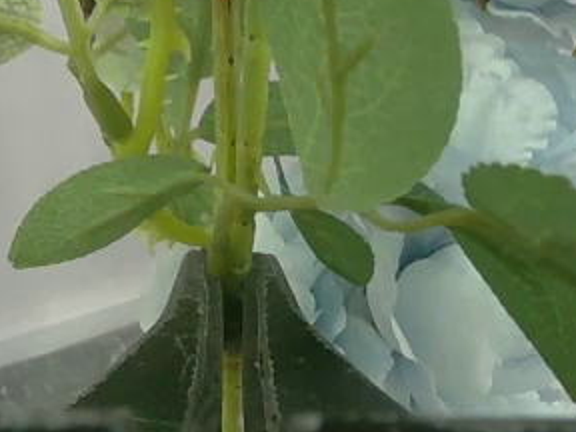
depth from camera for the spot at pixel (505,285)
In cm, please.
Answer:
Roughly 11.4 centimeters.
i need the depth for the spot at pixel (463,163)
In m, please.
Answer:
Roughly 0.153 meters.
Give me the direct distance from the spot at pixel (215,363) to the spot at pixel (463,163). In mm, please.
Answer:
Roughly 78 millimeters.
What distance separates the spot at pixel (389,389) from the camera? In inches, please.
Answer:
Roughly 6.6 inches.
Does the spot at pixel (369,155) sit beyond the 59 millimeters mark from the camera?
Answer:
Yes.
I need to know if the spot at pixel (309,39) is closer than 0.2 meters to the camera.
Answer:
Yes.
